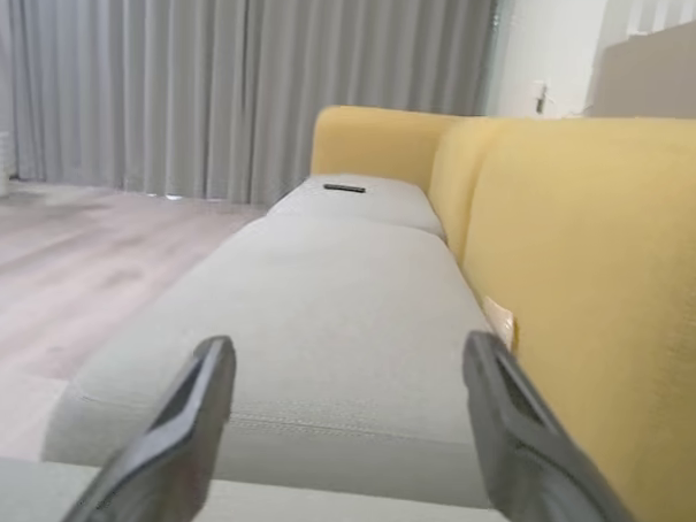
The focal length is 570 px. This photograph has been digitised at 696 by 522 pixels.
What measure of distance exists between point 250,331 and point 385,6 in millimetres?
3200

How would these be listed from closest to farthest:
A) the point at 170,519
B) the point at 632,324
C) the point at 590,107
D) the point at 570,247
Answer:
the point at 170,519 < the point at 632,324 < the point at 570,247 < the point at 590,107

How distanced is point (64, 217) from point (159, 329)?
2467 millimetres

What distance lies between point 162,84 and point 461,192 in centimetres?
262.7

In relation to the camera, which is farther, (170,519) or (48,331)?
(48,331)

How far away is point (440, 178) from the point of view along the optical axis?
229.5cm

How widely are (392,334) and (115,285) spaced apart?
1453mm

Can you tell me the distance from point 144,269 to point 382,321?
5.113 feet

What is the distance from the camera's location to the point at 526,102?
8.013ft

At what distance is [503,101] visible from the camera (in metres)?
2.909

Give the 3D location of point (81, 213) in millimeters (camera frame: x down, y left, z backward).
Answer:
(-251, 1417, -3016)

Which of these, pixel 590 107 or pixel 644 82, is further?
pixel 590 107

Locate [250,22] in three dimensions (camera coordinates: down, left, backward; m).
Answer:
(-1.434, 0.592, -3.533)

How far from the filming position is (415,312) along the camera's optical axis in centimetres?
87.3

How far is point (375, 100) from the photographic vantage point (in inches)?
141.82

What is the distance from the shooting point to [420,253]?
1.274m

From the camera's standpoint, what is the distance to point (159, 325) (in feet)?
2.412

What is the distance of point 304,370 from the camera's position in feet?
2.112

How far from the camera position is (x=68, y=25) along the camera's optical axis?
11.779 ft

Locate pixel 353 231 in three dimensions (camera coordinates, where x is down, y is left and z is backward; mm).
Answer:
(-69, -13, -1385)

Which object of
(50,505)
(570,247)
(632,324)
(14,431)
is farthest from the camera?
(14,431)

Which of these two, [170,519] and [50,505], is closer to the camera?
[170,519]

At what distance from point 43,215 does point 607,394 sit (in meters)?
2.958
